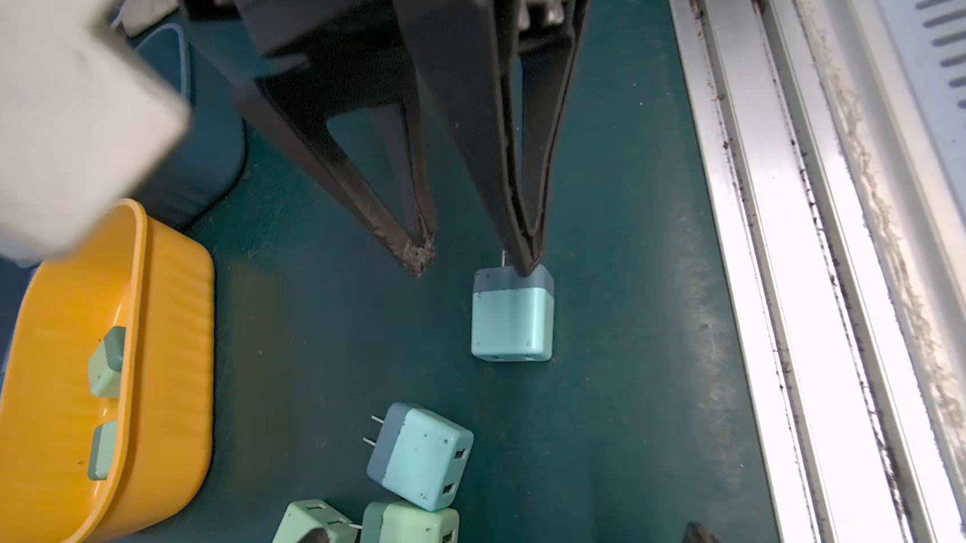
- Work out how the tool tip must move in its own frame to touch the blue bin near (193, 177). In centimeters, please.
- 27 cm left, then 3 cm up, then 28 cm forward
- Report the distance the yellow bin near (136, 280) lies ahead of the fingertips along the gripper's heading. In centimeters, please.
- 18 cm
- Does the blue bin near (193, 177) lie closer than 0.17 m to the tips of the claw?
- no
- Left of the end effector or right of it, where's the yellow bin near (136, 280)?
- left
